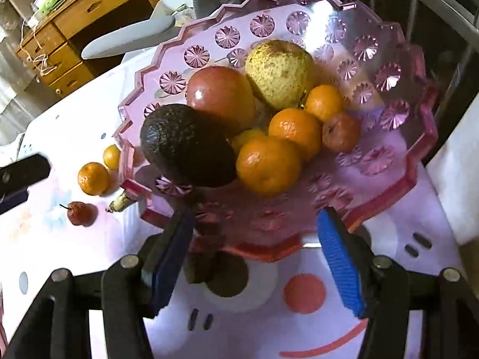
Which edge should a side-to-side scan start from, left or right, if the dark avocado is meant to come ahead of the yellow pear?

Left

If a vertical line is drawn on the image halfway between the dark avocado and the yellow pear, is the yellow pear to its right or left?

Right

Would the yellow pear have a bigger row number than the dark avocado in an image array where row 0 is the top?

No

